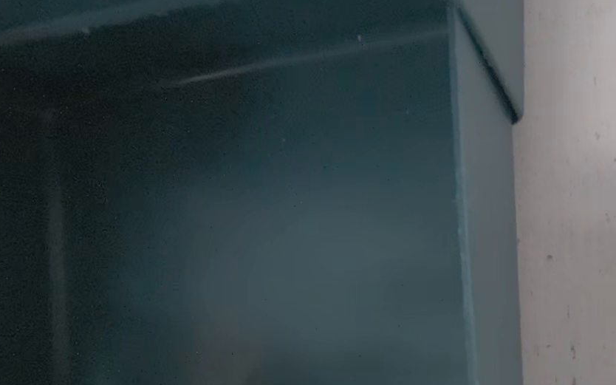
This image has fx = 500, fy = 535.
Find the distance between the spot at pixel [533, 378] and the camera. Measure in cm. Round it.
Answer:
approx. 13 centimeters
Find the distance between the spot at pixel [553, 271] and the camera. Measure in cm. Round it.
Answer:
approx. 13 centimeters
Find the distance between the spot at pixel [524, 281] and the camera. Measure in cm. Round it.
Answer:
approx. 13 centimeters
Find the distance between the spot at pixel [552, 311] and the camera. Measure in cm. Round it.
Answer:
approx. 13 centimeters
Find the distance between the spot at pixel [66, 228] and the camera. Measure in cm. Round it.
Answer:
approx. 21 centimeters
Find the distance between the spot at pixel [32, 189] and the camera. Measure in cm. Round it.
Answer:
approx. 21 centimeters
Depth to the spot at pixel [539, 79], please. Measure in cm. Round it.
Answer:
approx. 14 centimeters
